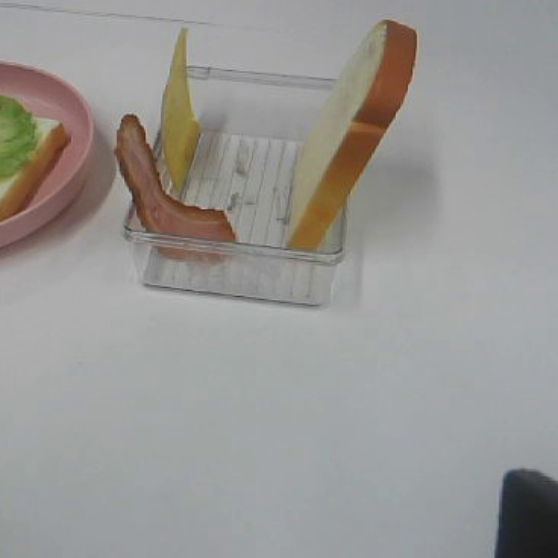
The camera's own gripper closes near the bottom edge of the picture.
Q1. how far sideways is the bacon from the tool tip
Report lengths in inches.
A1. Left: 1.3 inches.

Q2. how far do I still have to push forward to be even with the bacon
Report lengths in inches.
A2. 14.2 inches.

